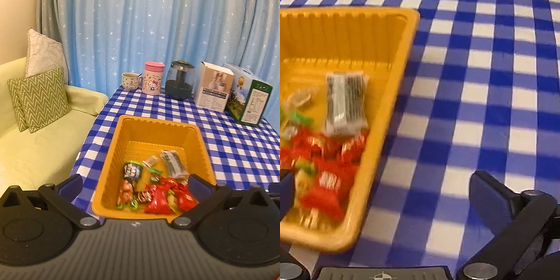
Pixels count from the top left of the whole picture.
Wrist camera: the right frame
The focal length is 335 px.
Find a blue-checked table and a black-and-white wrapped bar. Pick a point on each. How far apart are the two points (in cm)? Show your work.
Blue-checked table: at (539, 77), depth ≈ 35.8 cm
Black-and-white wrapped bar: at (345, 101), depth ≈ 34.8 cm
Offset in the image plane ≈ 22.2 cm
Depth offset = 35.8 - 34.8 = 1.0 cm
Distance = √(offset in the image plane² + depth offset²) = √(22.2² + 1.0²) = 22.2 cm
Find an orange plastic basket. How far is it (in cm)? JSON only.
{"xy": [334, 14], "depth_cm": 39.4}
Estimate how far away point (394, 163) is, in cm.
31.6
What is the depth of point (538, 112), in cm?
32.7
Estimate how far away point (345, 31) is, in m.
0.403
